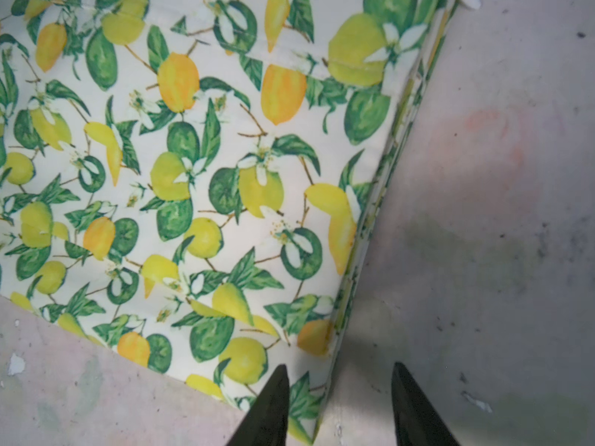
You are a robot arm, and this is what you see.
Query: Tell me the distance between the camera and the fabric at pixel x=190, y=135. I need it in cm.
Result: 11.8cm.
Query: gripper to the fabric: go left or go right?
Result: Left.
Query: Find the gripper-frame vertical offset from the pointing axis to the fabric. I need it in cm.
Result: Up: 7.2cm.
